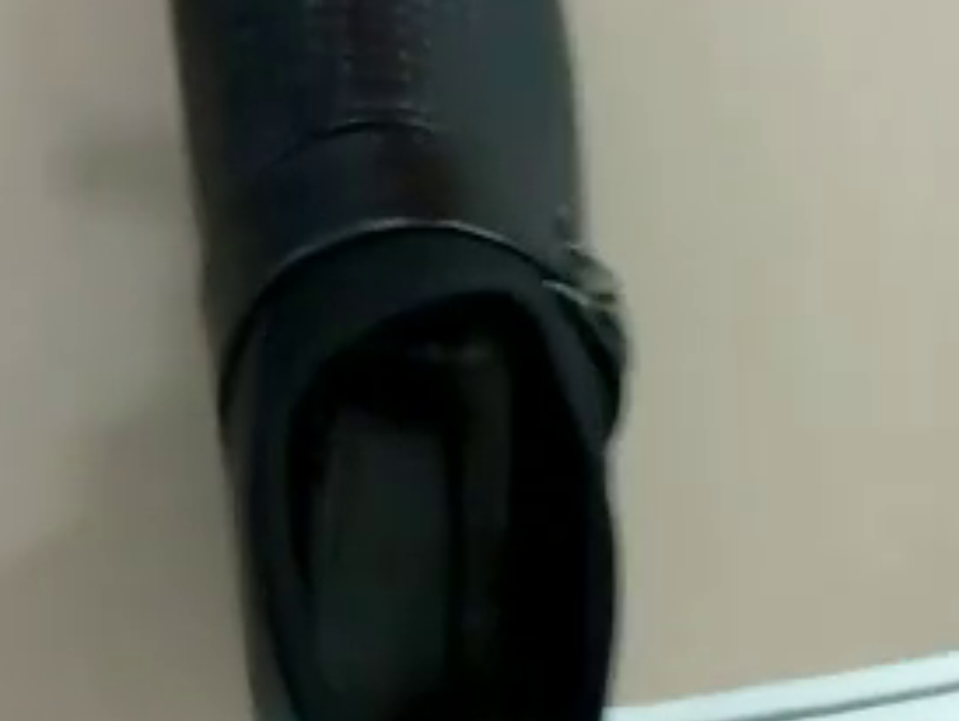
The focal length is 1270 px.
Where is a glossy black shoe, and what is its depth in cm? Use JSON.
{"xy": [414, 320], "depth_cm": 20.6}
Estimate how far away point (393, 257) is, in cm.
19.6
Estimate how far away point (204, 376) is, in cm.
28.9
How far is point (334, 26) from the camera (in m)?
0.22
